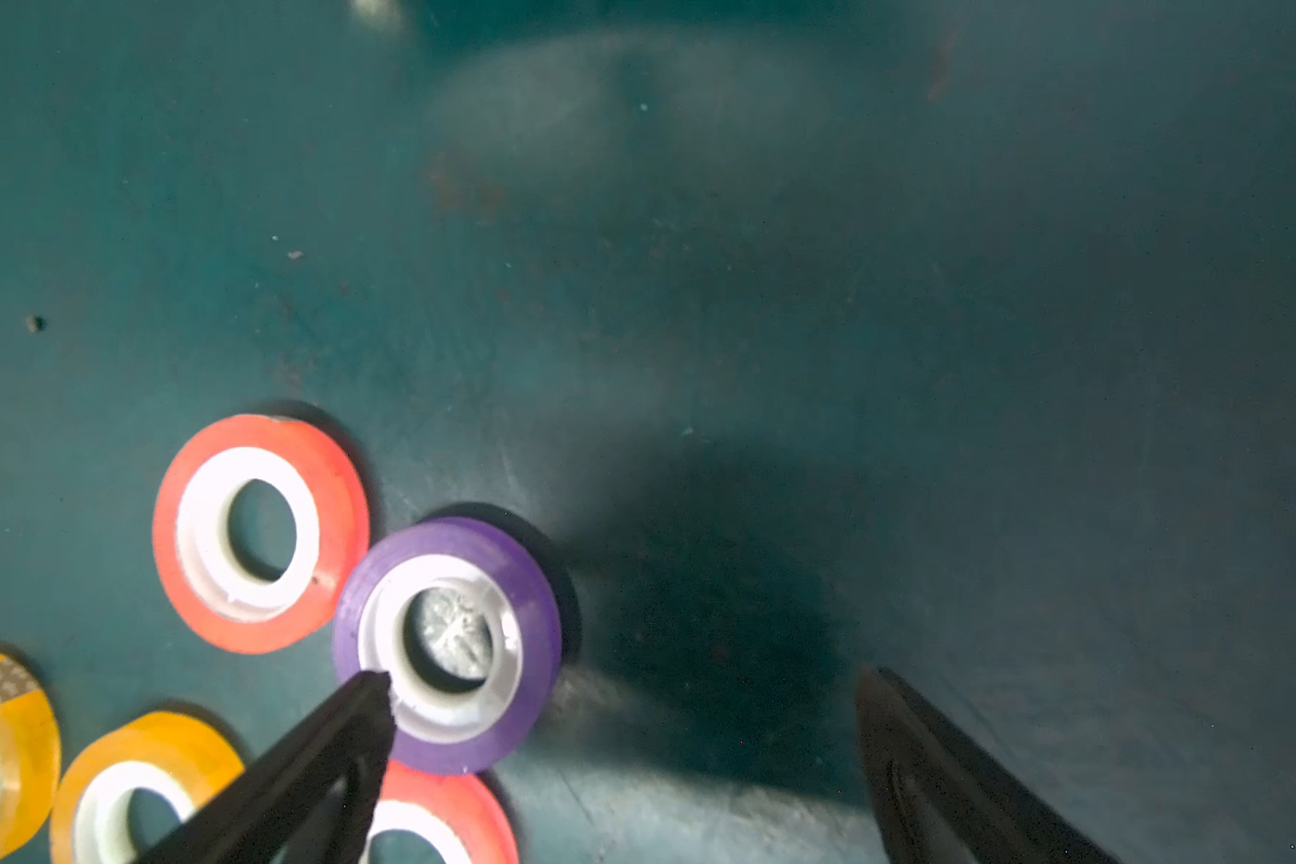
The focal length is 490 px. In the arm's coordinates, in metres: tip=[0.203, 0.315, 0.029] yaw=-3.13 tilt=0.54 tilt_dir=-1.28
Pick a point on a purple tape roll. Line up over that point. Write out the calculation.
Purple tape roll: pixel (459, 732)
Spot straight below the gripper: (640, 668)
Gap right in the image: about -0.039 m
Gap up in the image: about -0.012 m
Image right, in the arm's axes = (cos(yaw), sin(yaw)) = (cos(-3.13), sin(-3.13)) = (-1.000, -0.012)
Image up, in the arm's axes = (-sin(yaw), cos(yaw)) = (0.012, -1.000)
Move = gap right * image right + gap up * image up = -0.039 * (-1.000, -0.012) + (-0.012) * (0.012, -1.000) = (0.039, 0.012) m
Target = tip + move = (0.203, 0.315) + (0.039, 0.012) = (0.242, 0.327) m
Length of the move = sqrt(0.039^2 + 0.012^2) = 0.041 m
Lined up before the move (within 0.02 m)? 0.041 >= 0.02, so no
